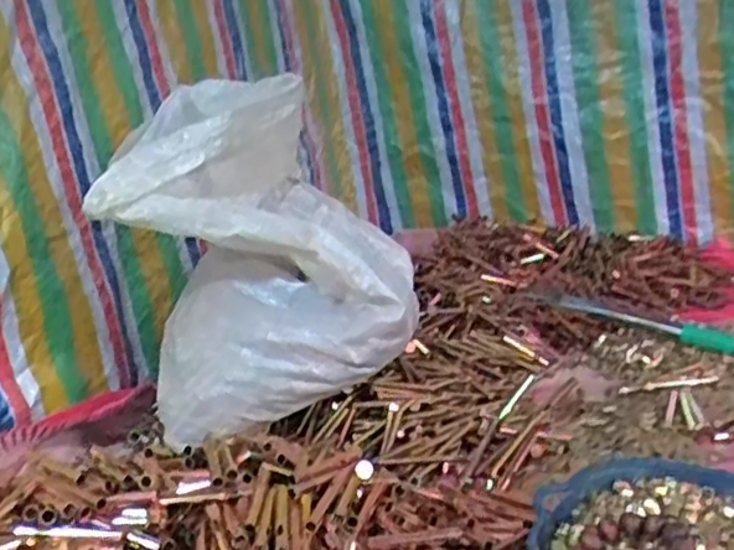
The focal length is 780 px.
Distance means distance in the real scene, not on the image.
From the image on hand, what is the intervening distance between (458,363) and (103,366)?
55.0cm

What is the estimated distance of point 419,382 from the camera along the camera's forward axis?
41.33 inches

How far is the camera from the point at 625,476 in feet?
2.37

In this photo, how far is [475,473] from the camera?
0.91 m

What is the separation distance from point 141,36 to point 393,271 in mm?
579

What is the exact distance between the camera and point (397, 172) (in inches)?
70.63

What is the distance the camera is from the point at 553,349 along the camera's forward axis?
1.25m

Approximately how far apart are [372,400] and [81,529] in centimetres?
43.4

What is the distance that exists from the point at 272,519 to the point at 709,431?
1.852 ft

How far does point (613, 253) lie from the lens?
1563 millimetres

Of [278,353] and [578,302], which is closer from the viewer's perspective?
[278,353]

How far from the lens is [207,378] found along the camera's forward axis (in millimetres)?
934

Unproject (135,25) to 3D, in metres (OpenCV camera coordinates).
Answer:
(-0.372, -0.402, 1.251)

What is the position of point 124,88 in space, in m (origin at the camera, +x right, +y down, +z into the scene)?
(-0.381, -0.293, 1.222)

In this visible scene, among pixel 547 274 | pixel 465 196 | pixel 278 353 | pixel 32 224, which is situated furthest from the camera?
pixel 465 196

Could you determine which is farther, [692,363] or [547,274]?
[547,274]

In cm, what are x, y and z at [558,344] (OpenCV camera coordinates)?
(31.0, 11.4, 126.1)

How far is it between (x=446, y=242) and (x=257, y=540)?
0.95 m

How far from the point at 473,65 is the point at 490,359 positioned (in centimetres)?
63.1

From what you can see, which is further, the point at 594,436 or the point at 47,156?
the point at 47,156

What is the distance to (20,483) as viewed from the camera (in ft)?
2.18

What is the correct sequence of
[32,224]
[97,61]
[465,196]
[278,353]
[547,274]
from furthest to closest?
[465,196] → [547,274] → [97,61] → [32,224] → [278,353]

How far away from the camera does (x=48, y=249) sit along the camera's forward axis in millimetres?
1094
